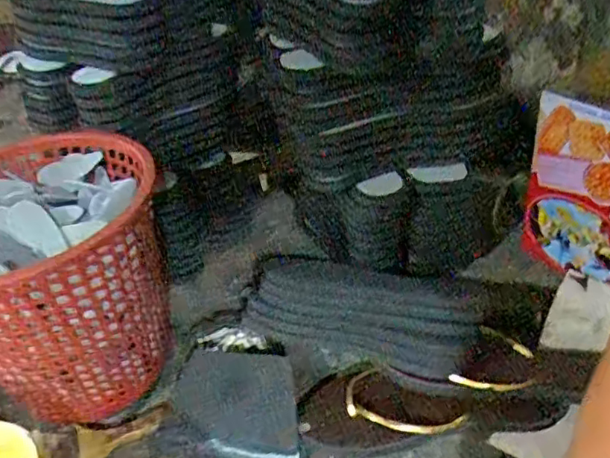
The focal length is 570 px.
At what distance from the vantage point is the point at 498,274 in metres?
0.757

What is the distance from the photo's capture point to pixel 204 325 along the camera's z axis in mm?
681

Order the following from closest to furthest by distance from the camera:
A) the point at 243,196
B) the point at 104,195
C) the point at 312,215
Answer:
the point at 104,195 → the point at 243,196 → the point at 312,215

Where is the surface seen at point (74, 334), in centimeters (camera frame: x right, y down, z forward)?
(-21.2, 9.7, 52.1)

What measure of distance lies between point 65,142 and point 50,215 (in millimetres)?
153

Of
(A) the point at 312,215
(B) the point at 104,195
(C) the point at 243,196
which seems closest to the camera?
(B) the point at 104,195

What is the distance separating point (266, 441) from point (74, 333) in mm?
214

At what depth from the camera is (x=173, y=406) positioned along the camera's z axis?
611 millimetres

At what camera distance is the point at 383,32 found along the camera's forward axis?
562 mm

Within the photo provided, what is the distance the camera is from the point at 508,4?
60.9cm

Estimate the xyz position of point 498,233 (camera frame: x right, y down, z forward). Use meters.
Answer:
(0.254, 0.006, 0.746)

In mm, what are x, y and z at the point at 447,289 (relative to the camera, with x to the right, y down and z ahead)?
(189, 80, 755)

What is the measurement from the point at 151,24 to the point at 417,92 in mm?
301

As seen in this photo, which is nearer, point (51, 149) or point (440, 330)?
point (51, 149)

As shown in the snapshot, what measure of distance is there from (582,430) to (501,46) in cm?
41.9

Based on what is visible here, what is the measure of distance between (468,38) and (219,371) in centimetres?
45.3

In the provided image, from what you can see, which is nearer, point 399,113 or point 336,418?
point 336,418

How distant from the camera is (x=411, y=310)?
0.754m

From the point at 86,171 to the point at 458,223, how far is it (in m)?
0.457

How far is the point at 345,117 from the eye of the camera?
0.634 meters

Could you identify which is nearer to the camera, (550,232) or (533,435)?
(533,435)

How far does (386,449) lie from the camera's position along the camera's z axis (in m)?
0.566

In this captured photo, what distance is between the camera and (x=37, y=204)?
511 millimetres
